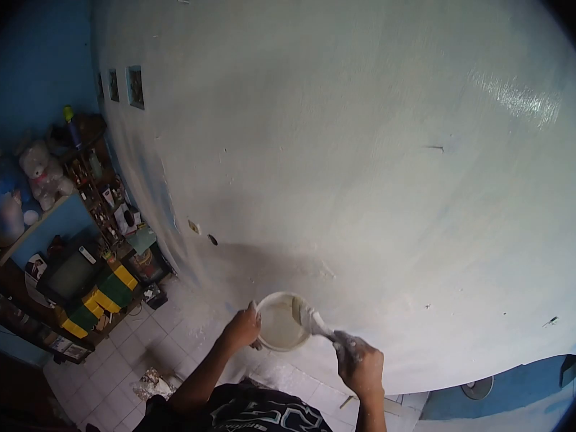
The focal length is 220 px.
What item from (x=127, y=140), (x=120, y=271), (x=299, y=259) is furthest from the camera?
(x=120, y=271)

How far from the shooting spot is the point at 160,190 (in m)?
1.017

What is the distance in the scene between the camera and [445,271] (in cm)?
39.5

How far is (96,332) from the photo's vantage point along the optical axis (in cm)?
129.6

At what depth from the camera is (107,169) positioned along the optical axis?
4.034 feet

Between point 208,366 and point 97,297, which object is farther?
point 97,297

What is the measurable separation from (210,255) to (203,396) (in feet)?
2.768

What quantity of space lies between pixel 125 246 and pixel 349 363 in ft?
6.300

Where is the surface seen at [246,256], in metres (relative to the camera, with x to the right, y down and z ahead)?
(-0.165, 0.161, 0.861)

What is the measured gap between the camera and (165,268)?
78.08 inches

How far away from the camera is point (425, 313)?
1.592ft

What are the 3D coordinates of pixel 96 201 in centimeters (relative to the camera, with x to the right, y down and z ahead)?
(-147.4, -13.1, 122.7)

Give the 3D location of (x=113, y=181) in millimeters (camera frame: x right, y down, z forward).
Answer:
(-1381, -288, 1347)

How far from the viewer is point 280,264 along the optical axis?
29.17 inches

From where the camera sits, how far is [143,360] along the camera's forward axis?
1430 mm

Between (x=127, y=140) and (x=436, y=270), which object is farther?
(x=127, y=140)

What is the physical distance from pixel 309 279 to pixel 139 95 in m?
0.997

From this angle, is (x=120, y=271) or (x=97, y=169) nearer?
(x=97, y=169)

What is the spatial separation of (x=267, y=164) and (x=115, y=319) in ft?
7.593

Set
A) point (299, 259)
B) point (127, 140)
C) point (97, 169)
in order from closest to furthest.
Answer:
1. point (299, 259)
2. point (127, 140)
3. point (97, 169)

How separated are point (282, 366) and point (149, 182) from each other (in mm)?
1861

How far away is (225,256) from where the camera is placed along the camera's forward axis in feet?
3.249

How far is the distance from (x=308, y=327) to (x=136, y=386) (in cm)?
141.6
